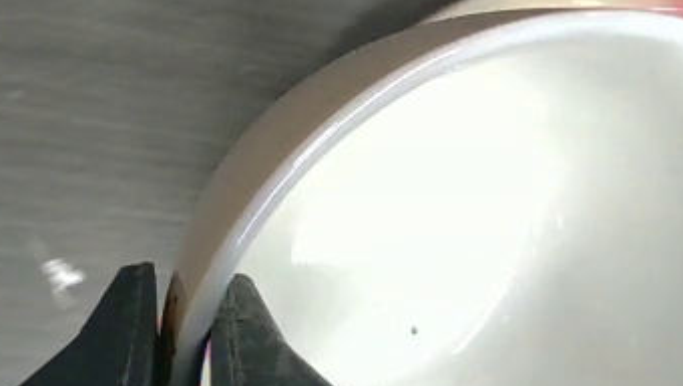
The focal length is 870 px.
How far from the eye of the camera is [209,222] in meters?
0.12

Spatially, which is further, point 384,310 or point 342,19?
point 342,19

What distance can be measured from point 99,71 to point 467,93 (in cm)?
10.6

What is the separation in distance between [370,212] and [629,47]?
0.06 m

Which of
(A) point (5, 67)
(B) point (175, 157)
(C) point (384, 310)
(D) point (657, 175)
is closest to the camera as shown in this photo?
(D) point (657, 175)

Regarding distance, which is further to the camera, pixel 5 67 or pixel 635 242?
pixel 5 67

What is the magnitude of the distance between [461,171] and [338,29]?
3.17 inches

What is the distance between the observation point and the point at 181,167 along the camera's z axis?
0.797 ft

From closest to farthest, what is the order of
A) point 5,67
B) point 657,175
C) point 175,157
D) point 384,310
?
point 657,175 → point 384,310 → point 5,67 → point 175,157

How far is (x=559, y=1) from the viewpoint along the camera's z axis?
0.25 metres

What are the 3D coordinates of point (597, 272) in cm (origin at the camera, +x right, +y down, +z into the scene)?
(5.1, 1.6, 18.6)

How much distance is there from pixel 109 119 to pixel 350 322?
92 mm

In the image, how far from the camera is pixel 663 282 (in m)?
0.18

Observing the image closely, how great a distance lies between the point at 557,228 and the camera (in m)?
0.19

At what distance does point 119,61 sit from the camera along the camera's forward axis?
23.0 centimetres

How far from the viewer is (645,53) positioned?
0.14 m

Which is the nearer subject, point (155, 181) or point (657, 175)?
point (657, 175)

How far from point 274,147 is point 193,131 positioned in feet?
0.41

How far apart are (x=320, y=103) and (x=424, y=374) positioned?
0.10 meters

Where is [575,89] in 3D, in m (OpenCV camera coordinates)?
(0.041, -0.019, 0.166)

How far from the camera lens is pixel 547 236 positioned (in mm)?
189

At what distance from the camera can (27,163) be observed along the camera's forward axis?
0.750 feet

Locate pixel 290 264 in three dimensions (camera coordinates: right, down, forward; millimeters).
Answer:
(-11, 15, 182)
